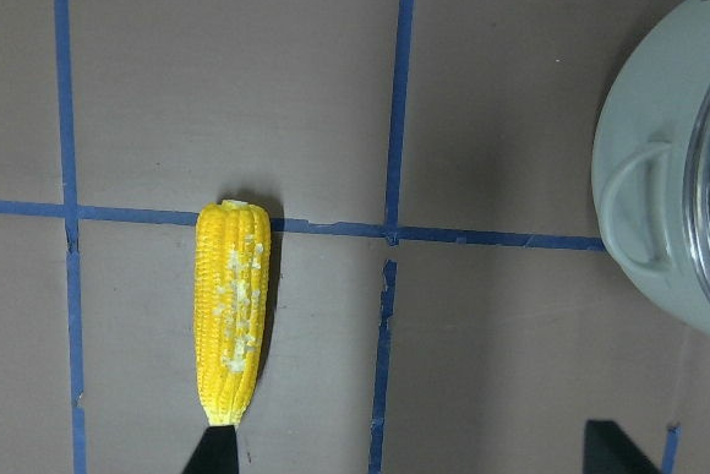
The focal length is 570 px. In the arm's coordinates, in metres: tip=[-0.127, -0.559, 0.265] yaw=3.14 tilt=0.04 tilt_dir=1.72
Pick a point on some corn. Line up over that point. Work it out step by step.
Corn: at (231, 229)
Spot straight below the gripper: (378, 254)
Error right in the image ≈ -0.099 m
Error up in the image ≈ 0.028 m
Image right, in the arm's axes = (cos(yaw), sin(yaw)) = (cos(3.14), sin(3.14)) = (-1.000, 0.002)
Image up, in the arm's axes = (-sin(yaw), cos(yaw)) = (-0.002, -1.000)
Move = error right · image right + error up · image up = -0.099 · (-1.000, 0.002) + 0.028 · (-0.002, -1.000) = (0.099, -0.028) m
Target = tip + move = (-0.127, -0.559) + (0.099, -0.028) = (-0.028, -0.587) m
Length of the move = √(0.099² + (-0.028)²) = 0.103 m
Lined up already (within 0.02 m)? 0.103 ≥ 0.02, so no
